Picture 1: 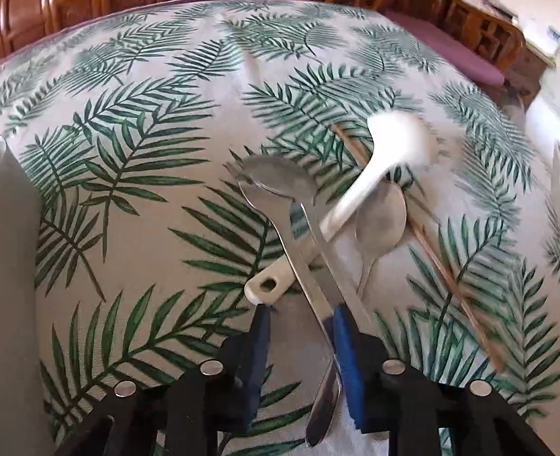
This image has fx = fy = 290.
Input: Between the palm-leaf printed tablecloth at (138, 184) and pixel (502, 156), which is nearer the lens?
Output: The palm-leaf printed tablecloth at (138, 184)
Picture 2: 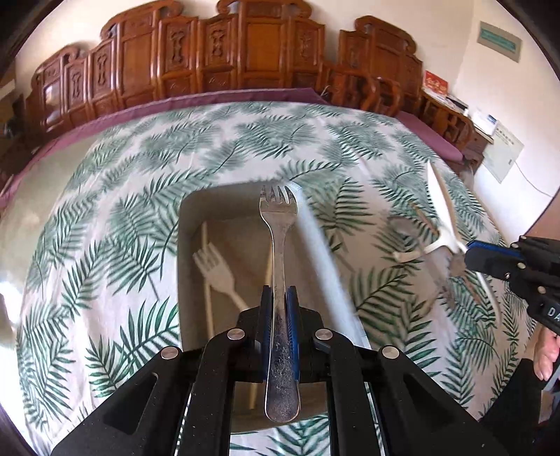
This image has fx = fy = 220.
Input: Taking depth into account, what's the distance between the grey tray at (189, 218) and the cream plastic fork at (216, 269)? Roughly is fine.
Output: 6 centimeters
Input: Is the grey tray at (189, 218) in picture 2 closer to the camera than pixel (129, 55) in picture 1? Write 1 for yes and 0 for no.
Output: 1
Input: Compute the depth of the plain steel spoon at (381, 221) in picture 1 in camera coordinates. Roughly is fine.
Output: 16 centimeters
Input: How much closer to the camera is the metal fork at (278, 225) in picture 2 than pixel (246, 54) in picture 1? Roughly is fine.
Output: 11 centimeters
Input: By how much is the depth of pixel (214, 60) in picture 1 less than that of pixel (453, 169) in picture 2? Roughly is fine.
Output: 64 centimeters
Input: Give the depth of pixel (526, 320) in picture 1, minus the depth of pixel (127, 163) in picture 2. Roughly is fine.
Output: -17 centimeters
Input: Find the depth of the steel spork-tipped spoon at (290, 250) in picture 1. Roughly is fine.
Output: 14 centimeters
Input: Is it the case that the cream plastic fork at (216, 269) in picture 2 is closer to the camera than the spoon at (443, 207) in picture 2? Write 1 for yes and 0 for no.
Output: 0
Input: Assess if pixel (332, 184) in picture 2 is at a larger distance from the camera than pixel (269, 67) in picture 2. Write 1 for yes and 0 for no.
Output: 0
